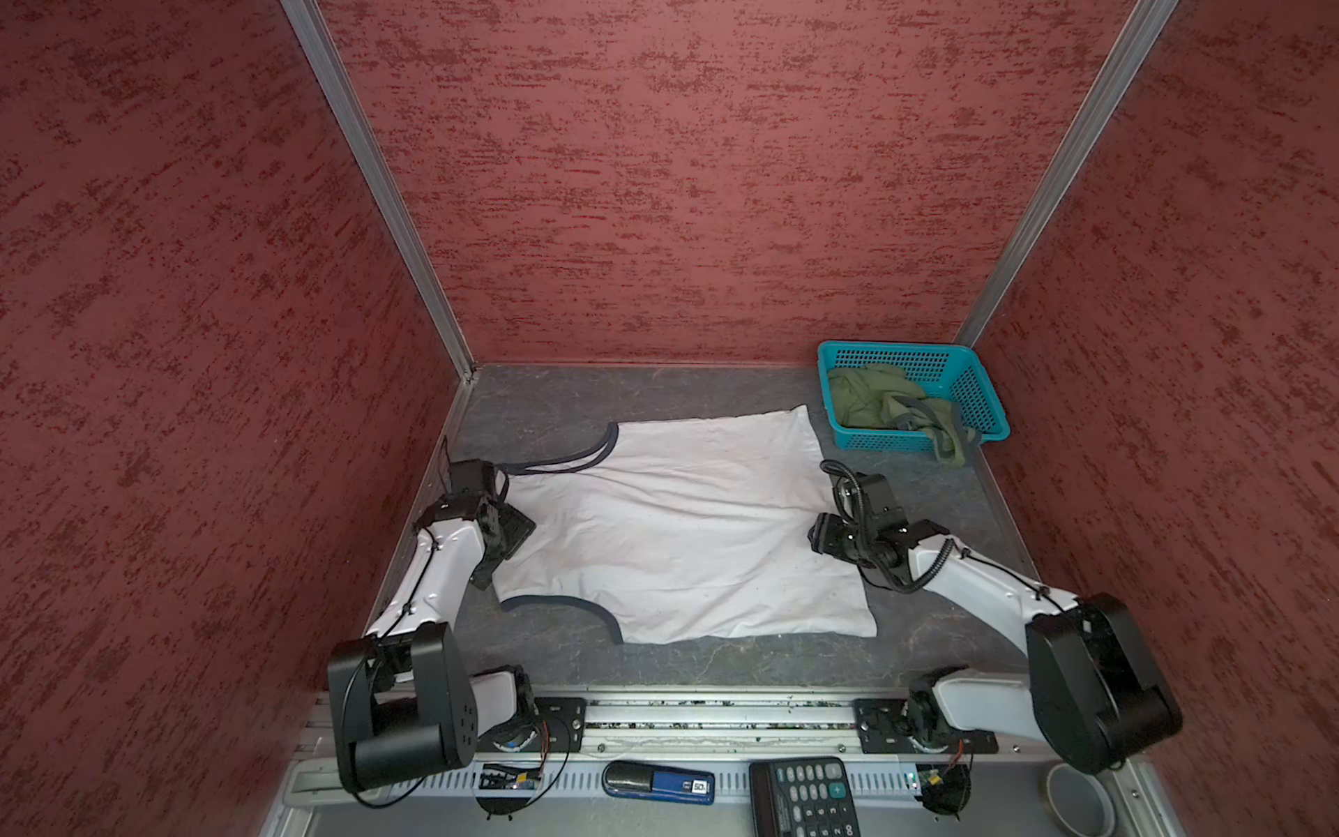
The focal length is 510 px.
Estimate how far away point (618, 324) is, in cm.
117.9
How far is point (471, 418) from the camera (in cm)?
114.2
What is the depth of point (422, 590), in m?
0.487
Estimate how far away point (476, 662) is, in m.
0.816
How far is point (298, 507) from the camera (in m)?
0.735
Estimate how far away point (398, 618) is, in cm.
44.6
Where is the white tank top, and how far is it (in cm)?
(695, 529), 96.2 cm
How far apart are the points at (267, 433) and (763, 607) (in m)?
0.784
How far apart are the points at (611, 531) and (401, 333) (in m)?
0.569
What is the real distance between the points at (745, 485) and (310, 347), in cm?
77.4
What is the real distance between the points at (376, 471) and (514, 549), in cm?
33.5
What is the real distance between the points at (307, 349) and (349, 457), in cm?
19.5
